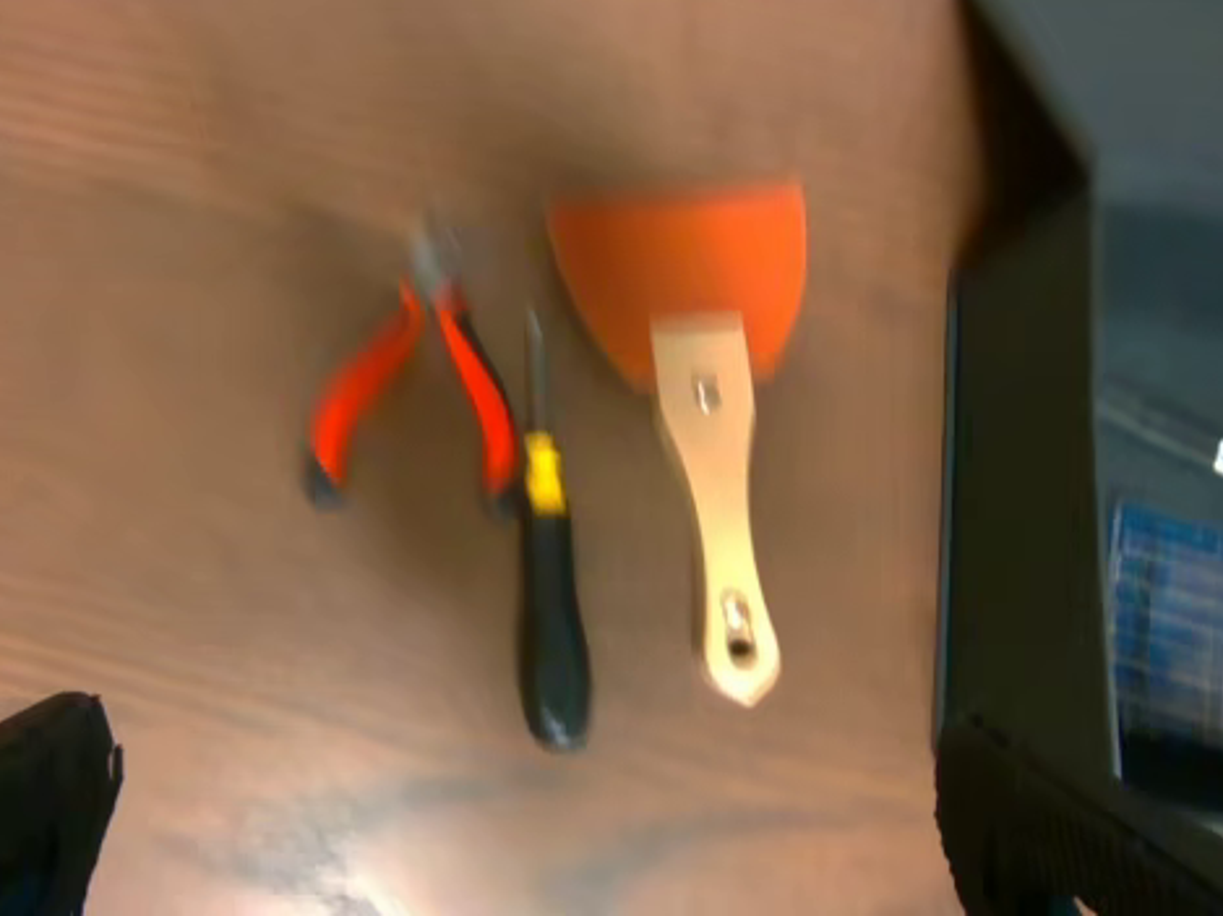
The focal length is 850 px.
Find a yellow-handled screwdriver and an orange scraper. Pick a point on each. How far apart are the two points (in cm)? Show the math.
Yellow-handled screwdriver: at (556, 679), depth ≈ 26.7 cm
Orange scraper: at (684, 264), depth ≈ 31.0 cm
Offset across the image ≈ 14.8 cm
Depth offset = 31.0 - 26.7 = 4.3 cm
Total distance = √(offset across the image² + depth offset²) = √(14.8² + 4.3²) = 15.4 cm
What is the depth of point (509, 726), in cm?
28.1
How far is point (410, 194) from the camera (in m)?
0.321
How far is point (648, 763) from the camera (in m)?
0.282
